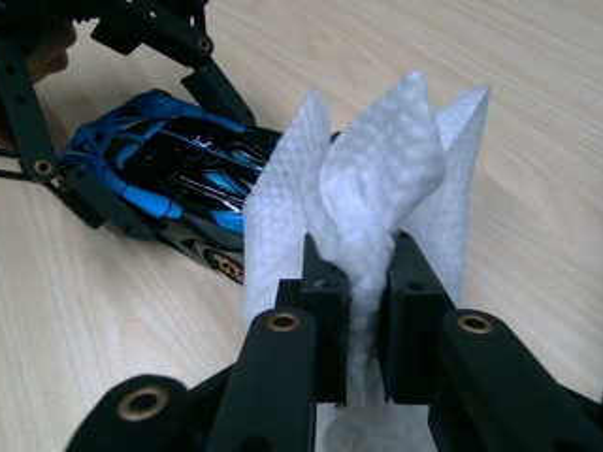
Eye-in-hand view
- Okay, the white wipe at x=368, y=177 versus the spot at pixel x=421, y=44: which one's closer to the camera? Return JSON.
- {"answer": "white wipe at x=368, y=177"}
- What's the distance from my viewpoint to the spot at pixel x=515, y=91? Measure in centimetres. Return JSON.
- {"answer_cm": 22.7}
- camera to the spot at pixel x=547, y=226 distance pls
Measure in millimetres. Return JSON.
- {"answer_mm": 172}
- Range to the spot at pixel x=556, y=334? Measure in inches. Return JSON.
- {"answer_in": 5.7}
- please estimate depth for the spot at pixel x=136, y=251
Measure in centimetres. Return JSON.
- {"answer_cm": 18.5}
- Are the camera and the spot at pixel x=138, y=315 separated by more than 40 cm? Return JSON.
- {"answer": false}
